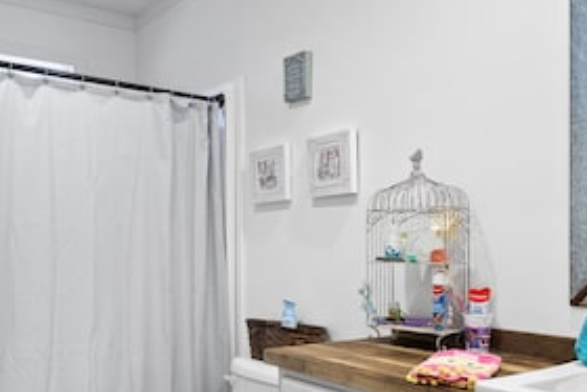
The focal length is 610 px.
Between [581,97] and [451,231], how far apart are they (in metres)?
0.49

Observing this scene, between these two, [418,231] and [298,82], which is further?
[298,82]

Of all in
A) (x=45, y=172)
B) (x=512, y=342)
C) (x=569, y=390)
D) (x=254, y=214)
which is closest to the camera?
(x=569, y=390)

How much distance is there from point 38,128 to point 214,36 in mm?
1040

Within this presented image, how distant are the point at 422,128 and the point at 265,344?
1.07m

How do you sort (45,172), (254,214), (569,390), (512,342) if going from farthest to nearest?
1. (254,214)
2. (45,172)
3. (512,342)
4. (569,390)

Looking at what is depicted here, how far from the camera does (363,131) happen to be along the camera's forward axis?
2225mm

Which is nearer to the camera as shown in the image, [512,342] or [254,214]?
[512,342]

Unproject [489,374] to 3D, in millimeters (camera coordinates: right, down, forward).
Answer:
(427, 403, 1420)

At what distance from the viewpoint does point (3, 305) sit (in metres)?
2.09

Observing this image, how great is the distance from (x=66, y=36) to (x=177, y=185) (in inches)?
50.0

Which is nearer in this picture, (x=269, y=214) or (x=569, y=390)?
(x=569, y=390)

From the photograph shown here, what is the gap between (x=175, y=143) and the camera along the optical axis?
8.70ft

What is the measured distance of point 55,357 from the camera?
2.20 m

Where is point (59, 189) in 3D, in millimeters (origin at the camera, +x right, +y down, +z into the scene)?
(-922, -25, 2280)

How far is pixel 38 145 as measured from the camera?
224 centimetres

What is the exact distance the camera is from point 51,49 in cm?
320

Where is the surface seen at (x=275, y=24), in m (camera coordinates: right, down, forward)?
(-0.09, -0.71, 2.60)

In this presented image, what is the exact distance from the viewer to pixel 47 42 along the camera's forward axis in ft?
10.4

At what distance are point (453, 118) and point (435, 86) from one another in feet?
0.42

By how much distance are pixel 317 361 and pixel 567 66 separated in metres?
0.99

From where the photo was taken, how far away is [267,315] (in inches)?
101

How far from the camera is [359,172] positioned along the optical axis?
2.23 meters
